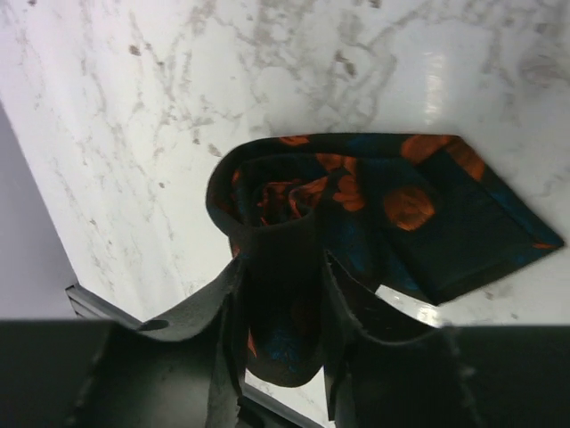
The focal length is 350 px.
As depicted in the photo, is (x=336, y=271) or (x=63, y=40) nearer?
(x=336, y=271)

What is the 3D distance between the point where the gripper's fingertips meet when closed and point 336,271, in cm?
3.5

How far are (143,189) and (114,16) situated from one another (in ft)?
0.409

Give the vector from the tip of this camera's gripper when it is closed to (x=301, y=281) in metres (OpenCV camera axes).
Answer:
(0.006, 0.006, -0.020)

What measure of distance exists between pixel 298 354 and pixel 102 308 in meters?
0.449

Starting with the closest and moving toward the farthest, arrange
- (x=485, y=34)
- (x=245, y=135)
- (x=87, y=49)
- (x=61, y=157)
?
(x=485, y=34), (x=245, y=135), (x=87, y=49), (x=61, y=157)

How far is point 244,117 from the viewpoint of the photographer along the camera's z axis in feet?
0.628

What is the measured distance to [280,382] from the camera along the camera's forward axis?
135 mm

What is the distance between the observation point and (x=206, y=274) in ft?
0.925

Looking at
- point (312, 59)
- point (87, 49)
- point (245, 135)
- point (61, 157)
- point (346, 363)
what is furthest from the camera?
point (61, 157)

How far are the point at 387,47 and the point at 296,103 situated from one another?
0.165 ft

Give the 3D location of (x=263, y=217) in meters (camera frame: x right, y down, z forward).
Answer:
(-0.012, 0.001, 0.153)

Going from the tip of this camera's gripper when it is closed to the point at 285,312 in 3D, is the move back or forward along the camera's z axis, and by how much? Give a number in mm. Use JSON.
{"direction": "back", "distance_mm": 19}

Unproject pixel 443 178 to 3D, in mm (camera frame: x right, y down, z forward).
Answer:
(60, -14, 137)

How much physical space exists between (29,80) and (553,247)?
0.426m

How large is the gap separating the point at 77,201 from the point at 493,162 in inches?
15.70

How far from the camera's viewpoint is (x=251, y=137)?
0.637ft

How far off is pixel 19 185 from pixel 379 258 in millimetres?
532

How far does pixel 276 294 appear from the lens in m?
0.129

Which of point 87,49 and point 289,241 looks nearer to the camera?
point 289,241

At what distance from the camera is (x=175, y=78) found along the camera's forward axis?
211 mm

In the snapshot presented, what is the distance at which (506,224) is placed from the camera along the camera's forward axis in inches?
5.11

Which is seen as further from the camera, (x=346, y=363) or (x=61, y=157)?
(x=61, y=157)

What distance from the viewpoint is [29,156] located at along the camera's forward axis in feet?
1.356

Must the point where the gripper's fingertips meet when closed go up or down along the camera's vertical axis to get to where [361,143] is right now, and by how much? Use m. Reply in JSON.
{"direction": "up", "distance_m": 0.050}

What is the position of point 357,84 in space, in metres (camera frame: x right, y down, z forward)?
(0.029, -0.055, 0.147)

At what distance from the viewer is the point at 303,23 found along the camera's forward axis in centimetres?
15.0
